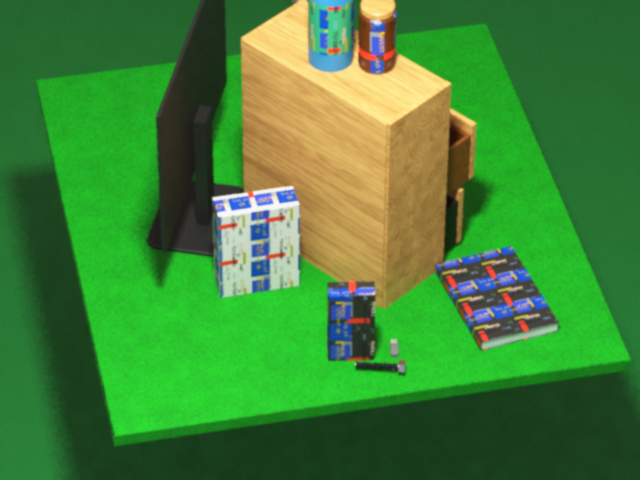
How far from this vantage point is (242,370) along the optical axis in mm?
5329

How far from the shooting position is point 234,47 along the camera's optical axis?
713.5 centimetres

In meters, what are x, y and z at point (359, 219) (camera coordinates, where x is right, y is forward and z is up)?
(0.077, 5.367, 0.040)

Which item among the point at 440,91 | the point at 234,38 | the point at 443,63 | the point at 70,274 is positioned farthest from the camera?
the point at 234,38

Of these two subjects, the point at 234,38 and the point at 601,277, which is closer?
the point at 601,277

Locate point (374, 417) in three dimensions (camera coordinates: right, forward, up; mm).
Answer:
(121, 6120, -395)

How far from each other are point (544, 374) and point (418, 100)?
0.595m

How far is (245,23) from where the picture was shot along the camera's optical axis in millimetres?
7214

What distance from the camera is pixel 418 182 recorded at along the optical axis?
532.9 centimetres

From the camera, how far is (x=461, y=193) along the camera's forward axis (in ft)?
18.076

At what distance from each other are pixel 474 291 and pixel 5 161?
1.730m

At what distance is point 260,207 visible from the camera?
5366 millimetres

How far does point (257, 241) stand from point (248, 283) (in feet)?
0.359

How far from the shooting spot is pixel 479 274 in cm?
550.6

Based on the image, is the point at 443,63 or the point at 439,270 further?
the point at 443,63

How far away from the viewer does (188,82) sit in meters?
5.366

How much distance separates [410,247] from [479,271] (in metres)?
0.174

